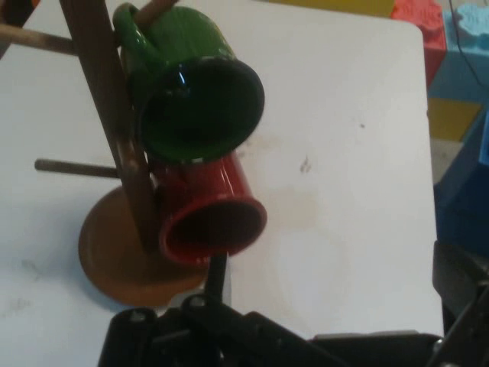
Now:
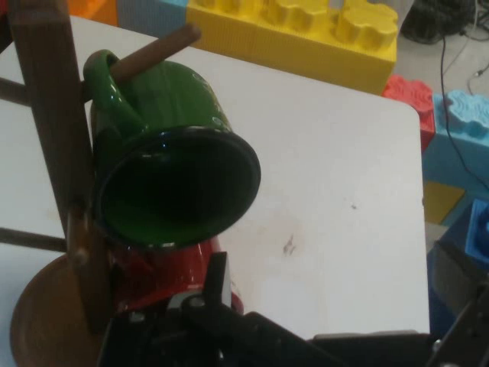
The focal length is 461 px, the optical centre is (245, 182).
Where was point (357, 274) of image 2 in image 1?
[367, 183]
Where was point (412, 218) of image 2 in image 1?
[418, 129]
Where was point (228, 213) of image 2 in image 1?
[242, 130]
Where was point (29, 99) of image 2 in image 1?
[75, 49]
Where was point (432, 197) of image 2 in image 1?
[448, 115]
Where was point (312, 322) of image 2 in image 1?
[329, 227]
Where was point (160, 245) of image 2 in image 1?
[191, 160]
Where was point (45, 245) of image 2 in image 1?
[99, 173]
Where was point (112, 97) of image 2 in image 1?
[138, 40]
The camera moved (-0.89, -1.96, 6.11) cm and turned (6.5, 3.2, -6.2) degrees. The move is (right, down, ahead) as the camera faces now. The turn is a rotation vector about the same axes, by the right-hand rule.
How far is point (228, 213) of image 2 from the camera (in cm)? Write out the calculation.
In image 1: (242, 130)
Lens distortion: small
Without the rotation = (242, 130) rotated by (-6.5, -3.2, 6.2) degrees = (219, 181)
Disparity in y = 181 - 213 = -32 px
Pixels from centre = 181 - 182 = -1 px
Depth = (focal length · move down - pixels from centre · move ahead) / disparity = (461 · (-1.96) - (-1) · 6.11) / (-32) = (-903.56 - (-6.11)) / (-32) = -897.45 / (-32) = 28.0 cm
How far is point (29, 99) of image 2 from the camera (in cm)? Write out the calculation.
In image 1: (75, 49)
Lens distortion: small
Without the rotation = (75, 49) rotated by (-6.5, -3.2, 6.2) degrees = (63, 83)
Disparity in x = 63 - 29 = 34 px
Pixels from centre = 63 - 245 = -182 px
Depth = (focal length · move right - pixels from centre · move ahead) / disparity = (461 · (-0.89) - (-182) · 6.11) / 34 = (-410.29 - (-1112.02)) / 34 = 701.73 / 34 = 20.6 cm
